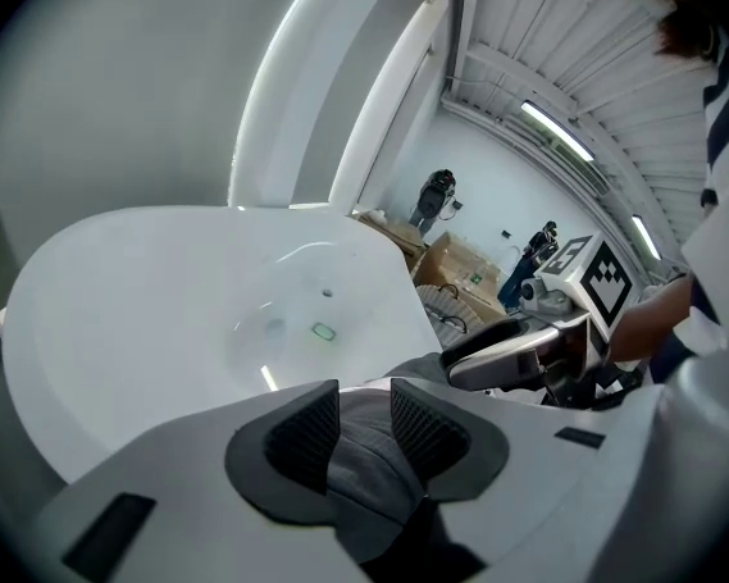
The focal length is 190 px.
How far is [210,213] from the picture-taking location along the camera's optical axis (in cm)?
43.8

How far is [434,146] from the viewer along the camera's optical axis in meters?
2.738

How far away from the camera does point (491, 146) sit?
247.5 centimetres

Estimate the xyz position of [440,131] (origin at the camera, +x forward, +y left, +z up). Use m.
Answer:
(2.589, -1.295, 2.736)

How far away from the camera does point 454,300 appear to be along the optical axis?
1.086 metres

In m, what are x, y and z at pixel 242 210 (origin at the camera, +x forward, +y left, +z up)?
(0.548, 0.402, 0.265)

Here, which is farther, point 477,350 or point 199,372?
point 199,372

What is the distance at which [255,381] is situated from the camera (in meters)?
0.561

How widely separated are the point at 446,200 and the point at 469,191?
118.5 centimetres

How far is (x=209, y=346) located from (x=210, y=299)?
0.486 ft

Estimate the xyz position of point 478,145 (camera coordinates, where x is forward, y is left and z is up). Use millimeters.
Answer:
(2530, -1959, 2497)

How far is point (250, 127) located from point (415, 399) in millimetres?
911

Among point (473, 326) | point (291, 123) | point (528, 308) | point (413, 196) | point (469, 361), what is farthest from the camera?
point (413, 196)

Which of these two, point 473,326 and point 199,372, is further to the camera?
point 473,326

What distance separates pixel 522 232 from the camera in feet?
9.731

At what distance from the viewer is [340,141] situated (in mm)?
1158

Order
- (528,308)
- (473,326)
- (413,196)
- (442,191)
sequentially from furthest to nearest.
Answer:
(413,196), (442,191), (473,326), (528,308)

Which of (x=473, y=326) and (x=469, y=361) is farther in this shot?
(x=473, y=326)

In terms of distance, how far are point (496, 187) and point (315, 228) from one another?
11.405 feet

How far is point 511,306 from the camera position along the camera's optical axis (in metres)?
2.770

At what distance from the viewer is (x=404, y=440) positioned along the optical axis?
0.095 metres

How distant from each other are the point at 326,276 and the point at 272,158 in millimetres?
661

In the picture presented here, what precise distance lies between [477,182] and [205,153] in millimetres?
3760
